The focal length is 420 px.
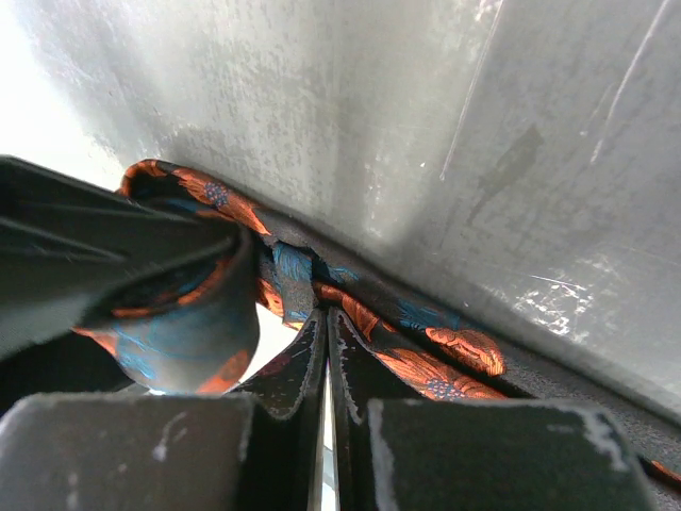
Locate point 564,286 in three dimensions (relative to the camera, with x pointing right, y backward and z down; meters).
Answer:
(0.047, -0.086, 0.006)

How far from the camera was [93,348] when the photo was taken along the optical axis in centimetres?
15.1

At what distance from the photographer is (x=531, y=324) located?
99mm

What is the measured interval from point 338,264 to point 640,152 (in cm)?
7.8

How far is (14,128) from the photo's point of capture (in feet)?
0.77

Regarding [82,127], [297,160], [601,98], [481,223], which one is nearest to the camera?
[601,98]

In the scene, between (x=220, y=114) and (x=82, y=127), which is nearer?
(x=220, y=114)

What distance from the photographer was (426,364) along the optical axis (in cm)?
11.7

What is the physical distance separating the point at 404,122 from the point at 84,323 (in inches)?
4.10

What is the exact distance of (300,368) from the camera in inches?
3.54

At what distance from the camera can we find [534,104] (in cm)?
6.6

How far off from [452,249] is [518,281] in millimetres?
16

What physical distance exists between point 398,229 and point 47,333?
0.329 feet

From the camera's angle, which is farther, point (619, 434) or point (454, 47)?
point (454, 47)

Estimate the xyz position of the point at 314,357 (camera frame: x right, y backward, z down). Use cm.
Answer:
(-0.6, -9.7, 2.3)

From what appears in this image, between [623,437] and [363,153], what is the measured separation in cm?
7.3

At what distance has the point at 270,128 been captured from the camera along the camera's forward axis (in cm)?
10.6

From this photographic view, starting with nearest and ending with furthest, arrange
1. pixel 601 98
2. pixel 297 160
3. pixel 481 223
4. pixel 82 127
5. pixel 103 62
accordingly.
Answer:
1. pixel 601 98
2. pixel 481 223
3. pixel 297 160
4. pixel 103 62
5. pixel 82 127

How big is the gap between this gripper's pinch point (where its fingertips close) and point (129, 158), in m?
0.11

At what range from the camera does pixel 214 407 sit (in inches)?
1.34

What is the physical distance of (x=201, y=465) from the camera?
3.1 centimetres

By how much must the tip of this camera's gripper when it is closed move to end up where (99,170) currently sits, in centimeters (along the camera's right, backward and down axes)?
(-11.3, -5.1, -6.3)

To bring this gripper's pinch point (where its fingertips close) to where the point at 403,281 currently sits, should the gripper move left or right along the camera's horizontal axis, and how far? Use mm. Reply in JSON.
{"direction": "right", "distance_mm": 21}

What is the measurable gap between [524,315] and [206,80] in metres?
0.10

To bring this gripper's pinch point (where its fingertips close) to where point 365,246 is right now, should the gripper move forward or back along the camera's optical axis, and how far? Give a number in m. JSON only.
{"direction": "back", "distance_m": 0.033}

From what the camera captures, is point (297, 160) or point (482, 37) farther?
point (297, 160)

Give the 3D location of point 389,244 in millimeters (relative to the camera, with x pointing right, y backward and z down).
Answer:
(13, -110, -4)
